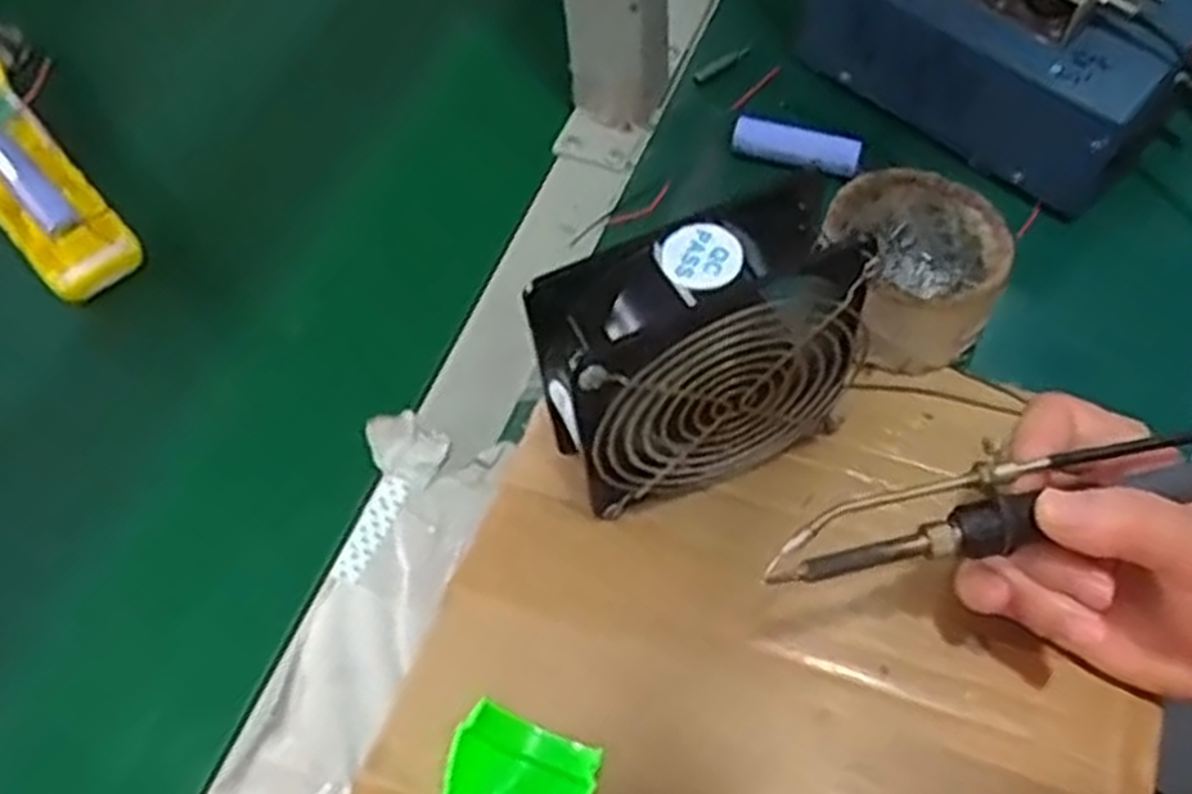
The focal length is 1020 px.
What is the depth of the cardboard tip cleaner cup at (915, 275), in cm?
46.8
